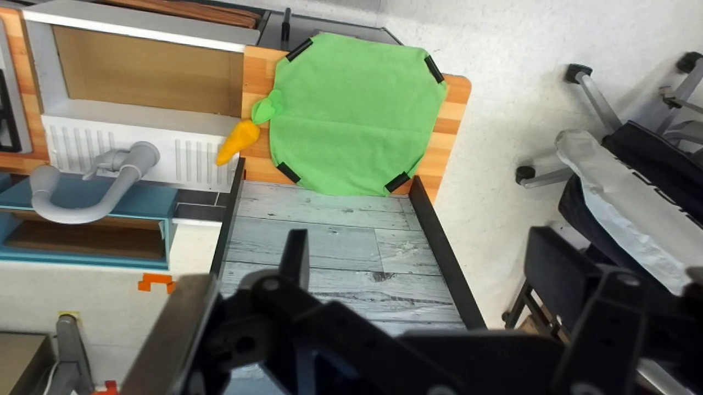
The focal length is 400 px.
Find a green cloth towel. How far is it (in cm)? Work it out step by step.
Pixel: (350, 107)
Edges: (258, 102), (431, 130)
Size in the image = sqrt((431 - 258)^2 + (130 - 102)^2) = 175 px
Physical size: about 31.4 cm
Depth = focal length * physical size / size in the image = 400 * 31.4 / 175 = 71.8 cm
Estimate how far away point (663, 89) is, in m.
1.263
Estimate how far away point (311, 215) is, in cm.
72.2
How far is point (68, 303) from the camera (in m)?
1.665
